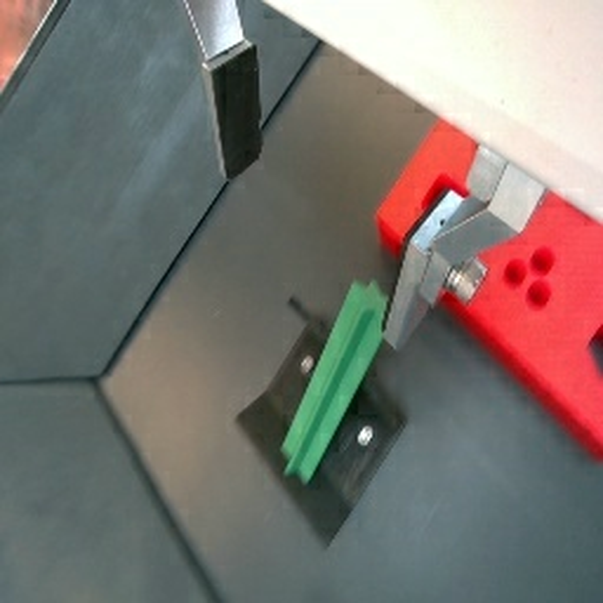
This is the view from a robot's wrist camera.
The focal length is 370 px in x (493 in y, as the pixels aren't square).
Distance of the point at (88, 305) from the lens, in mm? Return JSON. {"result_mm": 428}
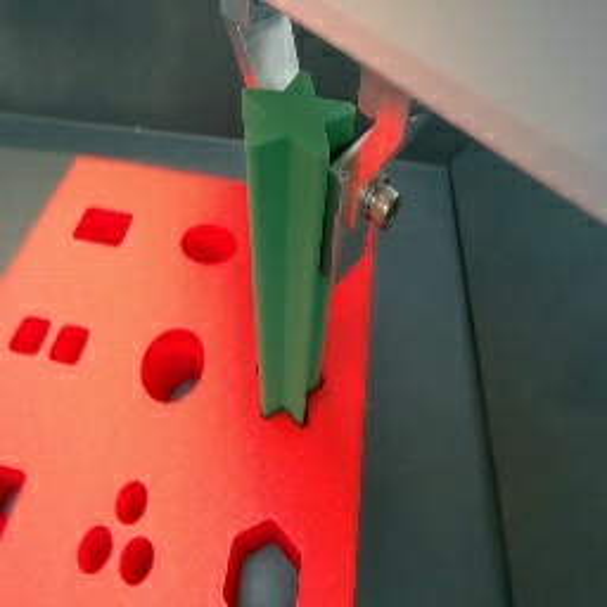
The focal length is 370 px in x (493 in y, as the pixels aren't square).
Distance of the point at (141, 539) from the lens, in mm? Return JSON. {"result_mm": 168}
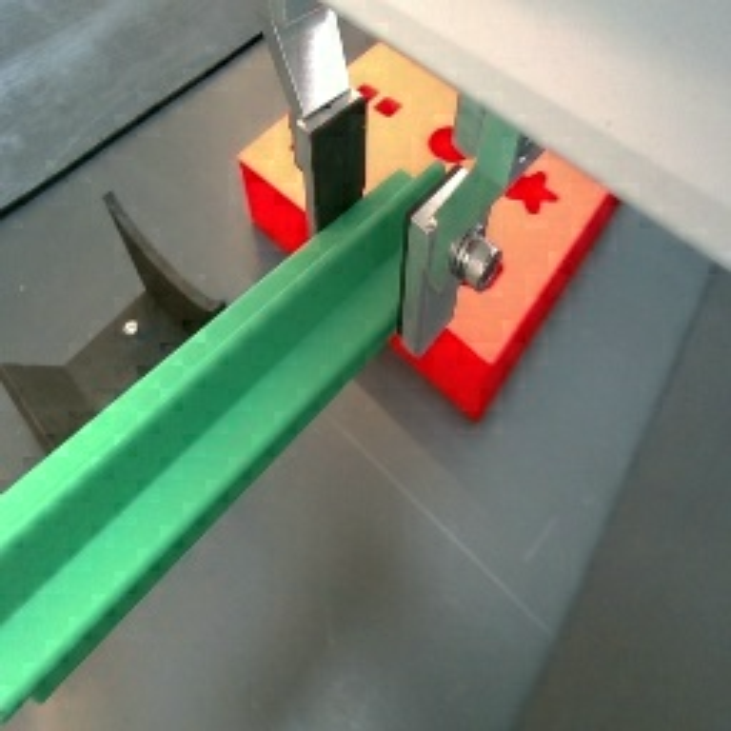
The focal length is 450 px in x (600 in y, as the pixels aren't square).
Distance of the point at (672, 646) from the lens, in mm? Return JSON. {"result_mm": 187}
